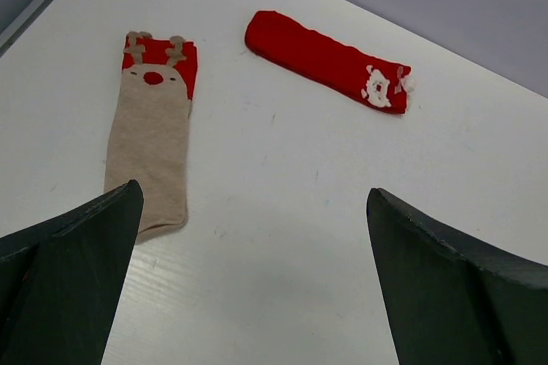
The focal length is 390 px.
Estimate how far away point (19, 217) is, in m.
0.354
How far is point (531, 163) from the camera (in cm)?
57.4
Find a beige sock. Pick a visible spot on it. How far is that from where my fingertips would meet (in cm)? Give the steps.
Where the fingertips would meet: at (253, 195), depth ≈ 14.9 cm
Beige sock: at (149, 151), depth ≈ 40.2 cm
Ahead = object depth - fingertip depth = 40.2 - 14.9 = 25.3 cm
Right of the fingertips ≈ -11.7 cm
Down from the fingertips ≈ -1.5 cm
Straight-line distance = √(ahead² + right² + down²) = √(25.3² + (-11.7)² + (-1.5)²) = 27.9 cm
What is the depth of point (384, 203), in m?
0.129
